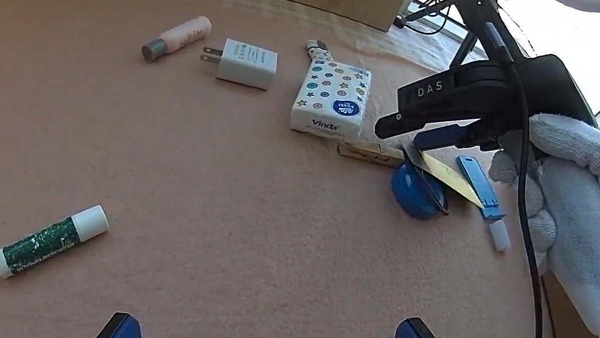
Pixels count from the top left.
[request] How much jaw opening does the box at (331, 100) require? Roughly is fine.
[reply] 5 cm
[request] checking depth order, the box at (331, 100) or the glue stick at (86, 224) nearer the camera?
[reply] the glue stick
